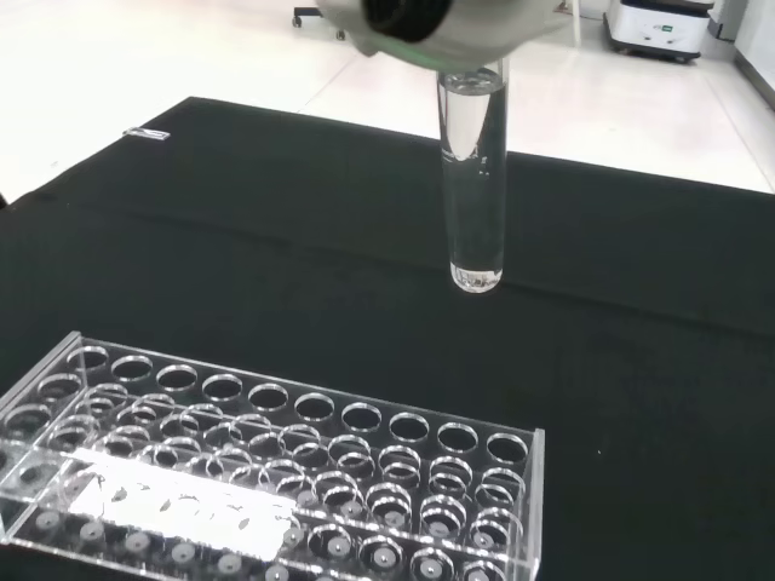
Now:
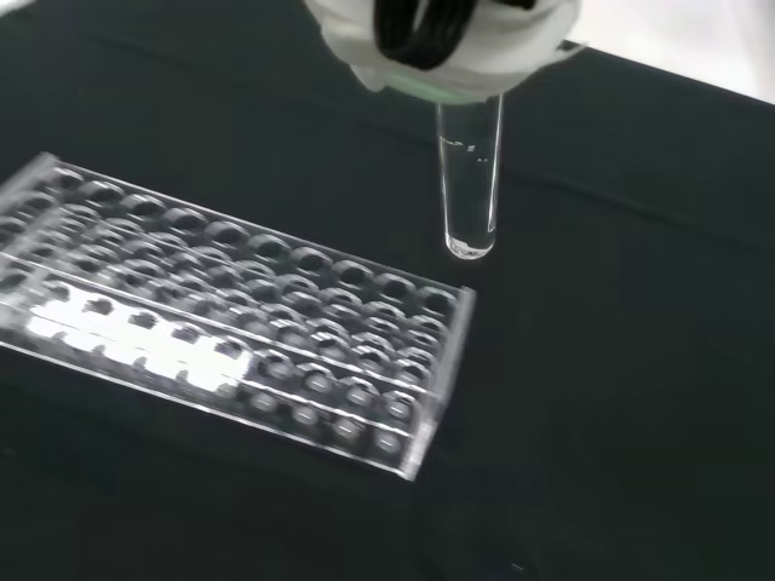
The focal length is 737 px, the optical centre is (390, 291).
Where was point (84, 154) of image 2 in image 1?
[109, 328]
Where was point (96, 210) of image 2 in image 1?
[124, 385]
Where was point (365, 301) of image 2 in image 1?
[424, 456]
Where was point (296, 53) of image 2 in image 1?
[316, 206]
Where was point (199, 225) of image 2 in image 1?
[236, 390]
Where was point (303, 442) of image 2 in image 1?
out of view
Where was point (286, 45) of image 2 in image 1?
[306, 199]
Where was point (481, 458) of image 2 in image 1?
out of view
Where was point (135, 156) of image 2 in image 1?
[163, 324]
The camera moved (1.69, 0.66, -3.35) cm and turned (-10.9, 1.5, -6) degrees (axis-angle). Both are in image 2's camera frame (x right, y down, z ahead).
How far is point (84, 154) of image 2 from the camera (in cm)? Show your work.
In image 1: (109, 328)
Lens distortion: small
With the camera's turn undone = (109, 328) rotated by (10.9, -1.5, 6) degrees = (88, 155)
Disparity in x = 88 - 84 = 4 px, too small to triangulate
Depth ~ 53.3 cm
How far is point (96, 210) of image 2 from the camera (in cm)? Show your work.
In image 1: (124, 385)
Lens distortion: small
With the camera's turn undone = (124, 385) rotated by (10.9, -1.5, 6) degrees = (102, 215)
Disparity in x = 102 - 96 = 6 px, too small to triangulate
Depth ~ 43.3 cm
